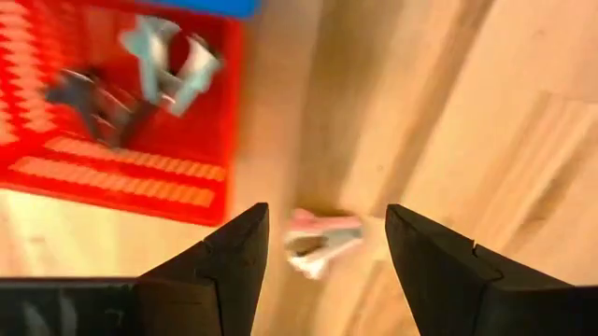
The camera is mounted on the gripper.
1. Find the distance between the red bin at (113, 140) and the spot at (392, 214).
roughly 0.184 metres
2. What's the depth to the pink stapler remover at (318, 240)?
roughly 0.230 metres
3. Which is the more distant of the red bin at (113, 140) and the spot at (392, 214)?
the red bin at (113, 140)
